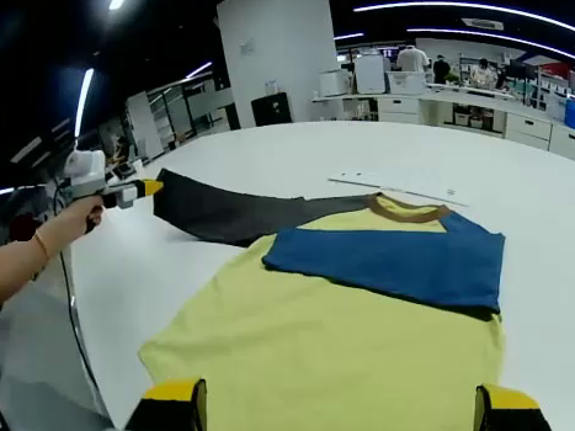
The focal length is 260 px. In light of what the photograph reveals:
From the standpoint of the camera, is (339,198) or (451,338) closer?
(451,338)

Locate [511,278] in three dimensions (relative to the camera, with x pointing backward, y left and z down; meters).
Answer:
(-0.214, -0.260, 0.063)

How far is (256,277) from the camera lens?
325mm

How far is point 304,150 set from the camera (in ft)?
2.605

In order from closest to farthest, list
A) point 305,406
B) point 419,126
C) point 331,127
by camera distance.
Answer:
point 305,406
point 419,126
point 331,127

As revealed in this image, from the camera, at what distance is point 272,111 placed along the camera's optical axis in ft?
8.572

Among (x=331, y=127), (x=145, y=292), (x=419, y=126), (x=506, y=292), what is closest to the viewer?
(x=506, y=292)

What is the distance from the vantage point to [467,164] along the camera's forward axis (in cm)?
51.2

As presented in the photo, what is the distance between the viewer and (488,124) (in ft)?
10.543

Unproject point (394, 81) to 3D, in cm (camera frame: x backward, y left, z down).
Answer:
(-193.9, -85.7, -122.6)

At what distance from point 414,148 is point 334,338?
0.611 meters

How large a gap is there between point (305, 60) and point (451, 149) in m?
2.640

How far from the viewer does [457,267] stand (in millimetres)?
248

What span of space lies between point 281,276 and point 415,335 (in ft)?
0.574

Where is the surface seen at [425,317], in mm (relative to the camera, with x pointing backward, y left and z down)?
(-211, -132, 96)

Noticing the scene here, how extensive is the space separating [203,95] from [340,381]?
657.8 cm

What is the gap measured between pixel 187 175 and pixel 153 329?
2.381 ft

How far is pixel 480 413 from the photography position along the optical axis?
54 millimetres

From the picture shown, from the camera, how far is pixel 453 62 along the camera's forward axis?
13.788 feet

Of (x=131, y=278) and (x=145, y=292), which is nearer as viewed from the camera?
(x=145, y=292)

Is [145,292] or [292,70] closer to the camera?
[145,292]

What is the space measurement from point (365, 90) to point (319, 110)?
0.716m

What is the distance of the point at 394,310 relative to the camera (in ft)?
0.752
